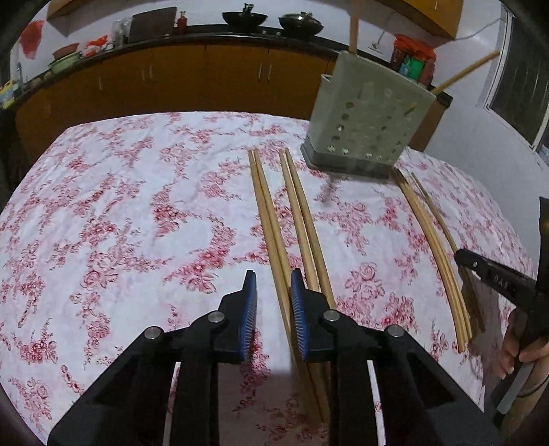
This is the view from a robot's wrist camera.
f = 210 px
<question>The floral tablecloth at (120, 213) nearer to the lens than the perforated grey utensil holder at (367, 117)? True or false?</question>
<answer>True</answer>
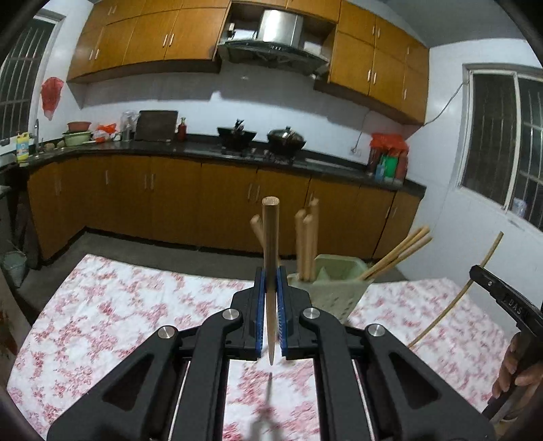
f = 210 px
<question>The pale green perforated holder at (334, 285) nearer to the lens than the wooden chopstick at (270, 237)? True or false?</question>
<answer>False</answer>
